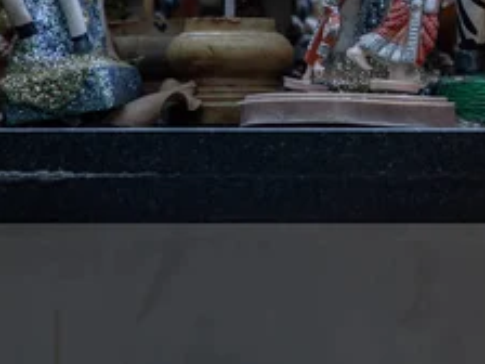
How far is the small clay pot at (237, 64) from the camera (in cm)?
176.0
